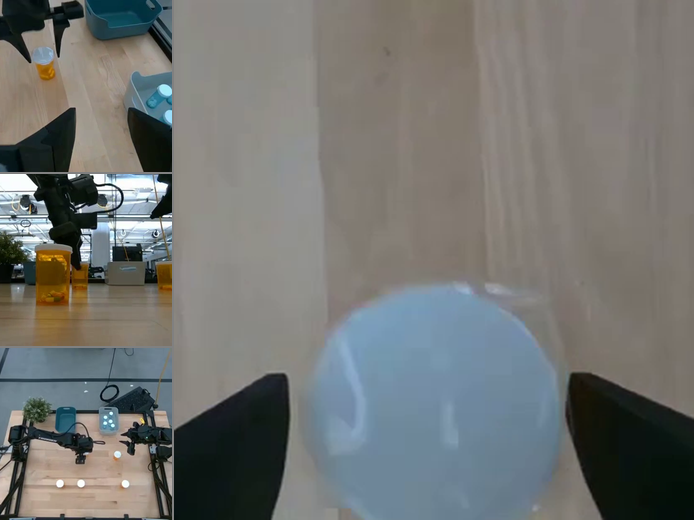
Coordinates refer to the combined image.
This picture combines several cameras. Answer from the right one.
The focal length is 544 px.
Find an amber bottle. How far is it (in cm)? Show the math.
Pixel: (432, 410)
Edges: (304, 412), (560, 412)
Size in the image = 560 - 304 = 256 px
True size ≈ 4.4 cm
Distance from the camera = focal length × true size / size in the image = 544 × 4.4 / 256 = 9.4 cm
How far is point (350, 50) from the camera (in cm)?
16.1
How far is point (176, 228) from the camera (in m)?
0.167
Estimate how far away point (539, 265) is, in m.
0.155
